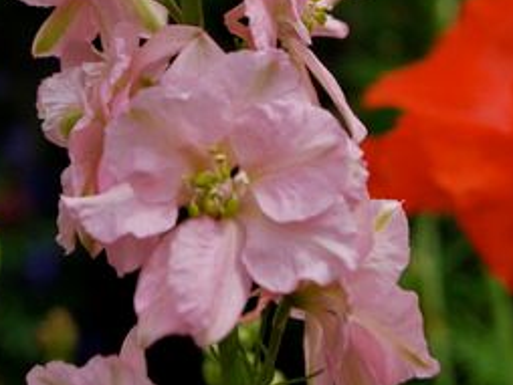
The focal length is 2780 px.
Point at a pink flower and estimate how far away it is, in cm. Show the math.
Position in the image: (225, 190)
Opposite edges: (144, 341), (293, 67)
Span in pixels = √((293 − 144)² + (341 − 67)²) = 312 px
Real span ≈ 3.8 cm
Distance = focal length × real span / span in pixels = 2780 × 3.8 / 312 = 33.9 cm
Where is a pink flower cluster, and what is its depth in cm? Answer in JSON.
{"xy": [196, 105], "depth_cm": 34.1}
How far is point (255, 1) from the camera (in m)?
0.345
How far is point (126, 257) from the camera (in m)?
0.339
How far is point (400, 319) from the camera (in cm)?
35.5
